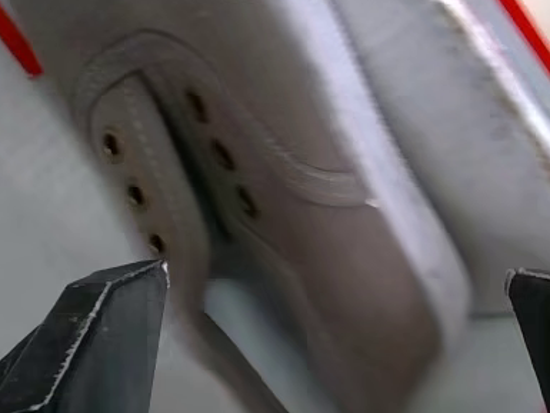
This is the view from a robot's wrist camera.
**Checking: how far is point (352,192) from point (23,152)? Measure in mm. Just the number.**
83

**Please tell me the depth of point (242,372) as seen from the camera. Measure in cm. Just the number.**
14.1

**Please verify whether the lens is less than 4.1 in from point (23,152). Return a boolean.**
false

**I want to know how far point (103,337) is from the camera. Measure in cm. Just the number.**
7.2

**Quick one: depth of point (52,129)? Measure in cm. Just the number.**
14.2

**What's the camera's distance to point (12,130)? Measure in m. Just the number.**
0.137

